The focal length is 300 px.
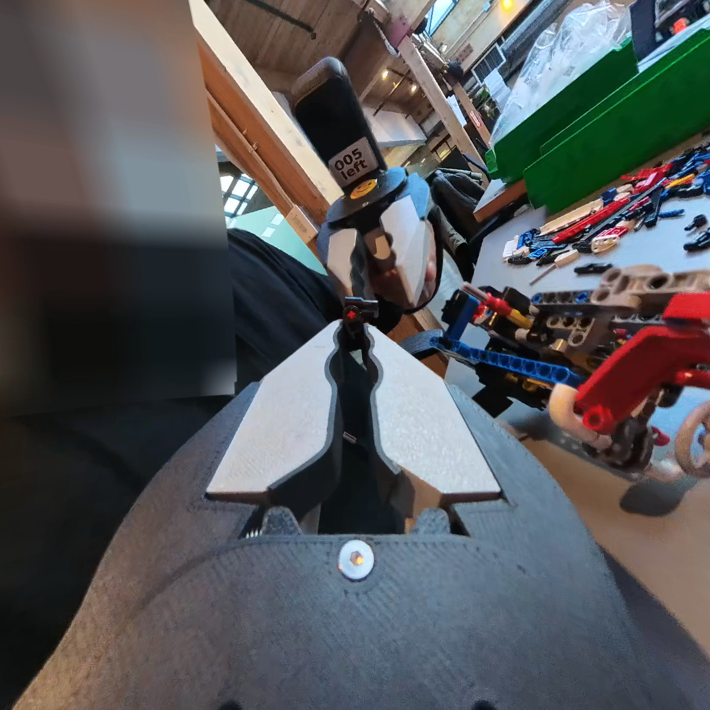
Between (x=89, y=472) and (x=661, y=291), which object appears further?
(x=89, y=472)

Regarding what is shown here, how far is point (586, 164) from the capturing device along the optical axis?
1.638 ft

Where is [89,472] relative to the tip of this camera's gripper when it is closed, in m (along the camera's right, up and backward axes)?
(-0.196, -0.101, -0.068)

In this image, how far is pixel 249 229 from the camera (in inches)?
142.15

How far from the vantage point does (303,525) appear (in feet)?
0.81

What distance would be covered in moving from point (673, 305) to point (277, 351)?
324 millimetres

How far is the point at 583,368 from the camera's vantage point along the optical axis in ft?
0.47

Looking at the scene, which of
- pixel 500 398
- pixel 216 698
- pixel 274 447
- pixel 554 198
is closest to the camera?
pixel 216 698

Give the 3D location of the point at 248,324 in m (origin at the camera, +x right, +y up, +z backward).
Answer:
(-0.124, 0.036, -0.349)

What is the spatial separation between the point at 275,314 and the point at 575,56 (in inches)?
33.00

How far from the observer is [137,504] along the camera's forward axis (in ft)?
0.20

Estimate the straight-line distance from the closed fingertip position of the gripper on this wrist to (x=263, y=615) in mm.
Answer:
122

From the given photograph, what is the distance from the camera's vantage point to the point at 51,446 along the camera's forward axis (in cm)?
21.9

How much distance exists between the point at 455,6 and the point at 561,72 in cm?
680.0

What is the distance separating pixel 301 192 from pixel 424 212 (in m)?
0.98

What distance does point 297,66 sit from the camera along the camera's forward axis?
4.01 meters

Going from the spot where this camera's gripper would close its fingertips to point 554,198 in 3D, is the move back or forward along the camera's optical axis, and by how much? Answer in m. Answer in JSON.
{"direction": "forward", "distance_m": 0.399}

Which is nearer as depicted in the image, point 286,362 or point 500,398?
point 286,362

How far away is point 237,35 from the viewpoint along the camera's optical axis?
3070 mm

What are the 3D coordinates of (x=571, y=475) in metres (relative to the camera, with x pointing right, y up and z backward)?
(0.127, -0.070, -0.174)

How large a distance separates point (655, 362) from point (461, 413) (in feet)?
0.26

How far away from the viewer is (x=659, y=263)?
0.27 meters

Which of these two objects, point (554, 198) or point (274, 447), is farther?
point (554, 198)

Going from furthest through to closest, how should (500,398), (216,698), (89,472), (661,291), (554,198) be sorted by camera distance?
(554,198) → (89,472) → (500,398) → (661,291) → (216,698)

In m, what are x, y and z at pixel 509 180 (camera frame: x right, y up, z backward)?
(0.403, 0.455, -0.777)

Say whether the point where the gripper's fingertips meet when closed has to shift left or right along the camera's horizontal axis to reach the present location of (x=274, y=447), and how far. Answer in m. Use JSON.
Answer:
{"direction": "left", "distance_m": 0.019}

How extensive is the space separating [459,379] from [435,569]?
1.003ft
